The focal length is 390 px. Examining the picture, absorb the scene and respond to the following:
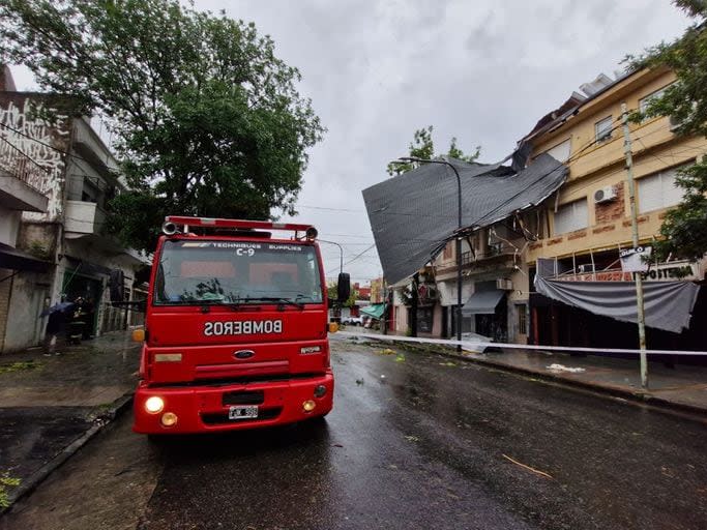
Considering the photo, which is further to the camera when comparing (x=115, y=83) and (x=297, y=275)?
(x=115, y=83)

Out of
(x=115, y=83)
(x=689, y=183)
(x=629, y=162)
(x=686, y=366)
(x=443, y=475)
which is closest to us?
(x=443, y=475)

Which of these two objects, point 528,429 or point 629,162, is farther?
point 629,162

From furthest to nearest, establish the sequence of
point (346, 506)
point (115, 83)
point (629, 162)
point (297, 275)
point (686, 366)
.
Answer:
point (115, 83)
point (686, 366)
point (629, 162)
point (297, 275)
point (346, 506)

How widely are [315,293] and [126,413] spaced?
171 inches

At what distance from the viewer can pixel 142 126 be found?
51.2 feet

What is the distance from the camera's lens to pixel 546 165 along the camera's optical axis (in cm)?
1735

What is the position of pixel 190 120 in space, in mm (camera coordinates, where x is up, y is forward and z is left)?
(4701, 12923, 5281)

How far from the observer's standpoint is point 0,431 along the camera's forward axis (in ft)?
17.0

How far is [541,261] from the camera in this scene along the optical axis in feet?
53.0

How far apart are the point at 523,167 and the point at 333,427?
1727 centimetres

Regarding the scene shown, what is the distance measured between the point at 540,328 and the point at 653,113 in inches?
452

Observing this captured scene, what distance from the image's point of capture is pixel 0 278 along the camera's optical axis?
12571 mm

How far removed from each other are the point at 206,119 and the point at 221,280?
398 inches

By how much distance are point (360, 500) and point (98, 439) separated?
4.02 m

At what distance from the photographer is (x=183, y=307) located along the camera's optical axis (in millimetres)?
4354

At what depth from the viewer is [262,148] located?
45.8 ft

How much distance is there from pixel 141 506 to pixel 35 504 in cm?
104

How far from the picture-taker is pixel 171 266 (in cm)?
466

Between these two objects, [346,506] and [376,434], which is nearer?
[346,506]

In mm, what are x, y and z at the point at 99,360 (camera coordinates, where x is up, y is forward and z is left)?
(-2816, 11727, 7440)

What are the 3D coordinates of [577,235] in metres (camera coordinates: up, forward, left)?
(1.18, 15.56, -9.01)

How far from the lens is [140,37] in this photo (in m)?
14.4
